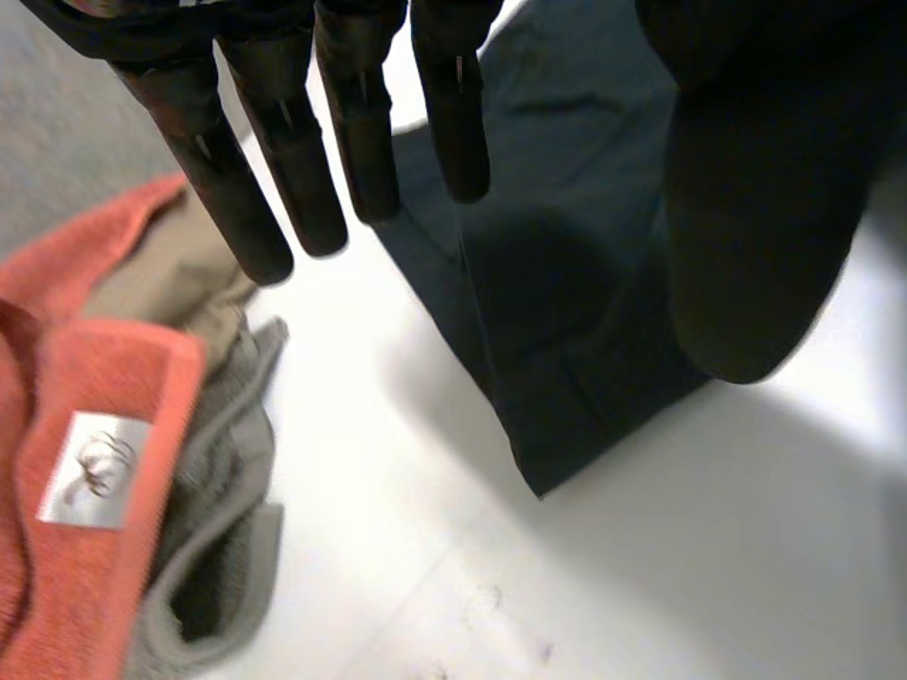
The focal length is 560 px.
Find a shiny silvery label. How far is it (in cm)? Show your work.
Position in the image: (94, 468)
Endpoints: (78, 526), (110, 416)
Size in the image = sqrt((110 - 78)**2 + (526 - 416)**2) = 115 px
Physical size ~ 5.0 cm
Distance from the camera = focal length * physical size / size in the image = 560 * 5.0 / 115 = 24.3 cm
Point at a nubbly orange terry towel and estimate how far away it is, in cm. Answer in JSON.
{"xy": [85, 369], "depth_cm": 28.0}
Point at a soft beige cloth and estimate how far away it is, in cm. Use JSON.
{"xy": [213, 468], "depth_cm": 28.9}
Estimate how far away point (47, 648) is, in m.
0.23
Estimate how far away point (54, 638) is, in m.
0.23
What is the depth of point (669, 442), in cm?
18.4
